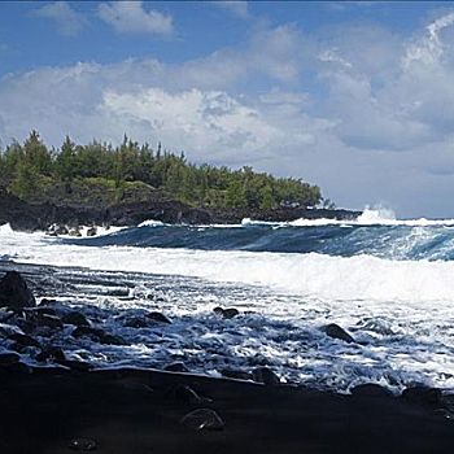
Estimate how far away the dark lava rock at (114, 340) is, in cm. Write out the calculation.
Opposite edges: (100, 337), (127, 343)
True size ≈ 40.7 cm
Size in pixels = √((127 - 100)² + (343 - 337)²) = 28 px
Focal length ≈ 680 px
Distance from the camera = focal length × true size / size in pixels = 680 × 40.7 / 28 = 988.4 cm
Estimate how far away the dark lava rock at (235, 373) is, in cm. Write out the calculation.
Opposite edges: (219, 371), (252, 375)
True size ≈ 38.2 cm
Size in pixels = √((252 - 219)² + (375 - 371)²) = 33 px
Distance from the camera = focal length × true size / size in pixels = 680 × 38.2 / 33 = 787.2 cm
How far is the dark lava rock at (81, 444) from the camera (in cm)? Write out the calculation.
Opposite edges: (69, 444), (96, 447)
True size ≈ 20.9 cm
Size in pixels = √((96 - 69)² + (447 - 444)²) = 27 px
Distance from the camera = focal length × true size / size in pixels = 680 × 20.9 / 27 = 526.4 cm
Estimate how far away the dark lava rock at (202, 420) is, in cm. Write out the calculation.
Opposite edges: (180, 422), (223, 420)
True size ≈ 36.8 cm
Size in pixels = √((223 - 180)² + (422 - 420)²) = 43 px
Distance from the camera = focal length × true size / size in pixels = 680 × 36.8 / 43 = 582.0 cm
